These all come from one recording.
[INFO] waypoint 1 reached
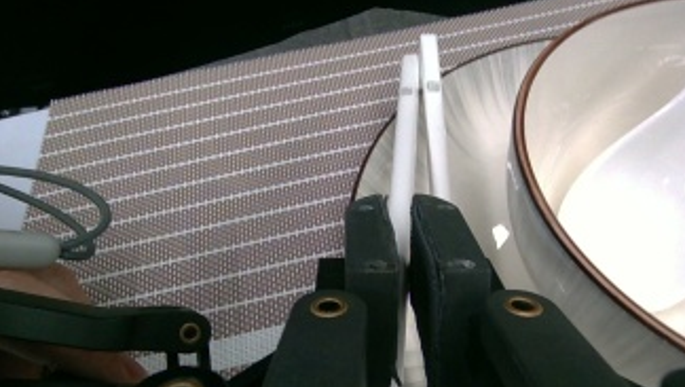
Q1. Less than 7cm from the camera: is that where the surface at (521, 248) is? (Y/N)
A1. N

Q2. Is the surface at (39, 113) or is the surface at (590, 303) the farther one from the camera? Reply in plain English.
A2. the surface at (39, 113)

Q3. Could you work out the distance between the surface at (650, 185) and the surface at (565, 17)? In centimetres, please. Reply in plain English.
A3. Just about 14.3cm.

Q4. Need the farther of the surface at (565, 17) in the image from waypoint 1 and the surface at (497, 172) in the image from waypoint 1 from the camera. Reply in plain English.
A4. The surface at (565, 17) in the image from waypoint 1 is further.

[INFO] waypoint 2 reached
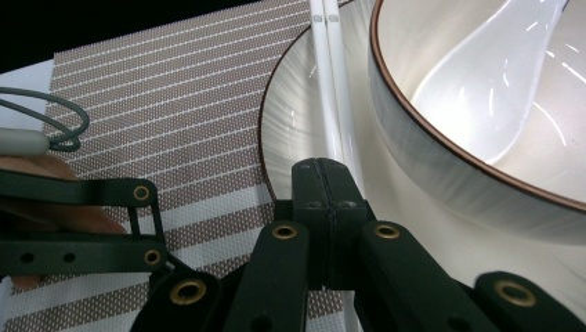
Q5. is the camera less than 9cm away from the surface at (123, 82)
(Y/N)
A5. N

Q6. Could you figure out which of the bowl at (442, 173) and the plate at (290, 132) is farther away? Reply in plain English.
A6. Farther: the plate

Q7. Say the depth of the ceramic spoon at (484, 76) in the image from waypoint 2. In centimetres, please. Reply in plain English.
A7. Roughly 12.0cm from the viewpoint.

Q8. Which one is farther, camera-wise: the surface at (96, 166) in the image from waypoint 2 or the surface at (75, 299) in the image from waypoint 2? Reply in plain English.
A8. The surface at (96, 166) in the image from waypoint 2 is further away.

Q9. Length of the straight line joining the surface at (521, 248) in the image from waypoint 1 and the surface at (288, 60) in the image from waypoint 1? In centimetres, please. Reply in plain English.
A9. I get 18.1cm.

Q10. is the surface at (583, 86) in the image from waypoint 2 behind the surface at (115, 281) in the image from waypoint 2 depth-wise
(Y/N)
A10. N

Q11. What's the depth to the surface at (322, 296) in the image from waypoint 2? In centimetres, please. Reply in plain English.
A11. It's roughly 12.7cm from the lens.

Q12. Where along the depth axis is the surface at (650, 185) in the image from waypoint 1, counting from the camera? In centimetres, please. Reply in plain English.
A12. Roughly 13.2cm from the viewpoint.

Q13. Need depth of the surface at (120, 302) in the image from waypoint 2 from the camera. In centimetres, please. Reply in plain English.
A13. 14.0cm from the camera.

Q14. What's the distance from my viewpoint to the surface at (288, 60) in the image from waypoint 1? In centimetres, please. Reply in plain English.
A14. It's about 25.3cm away.

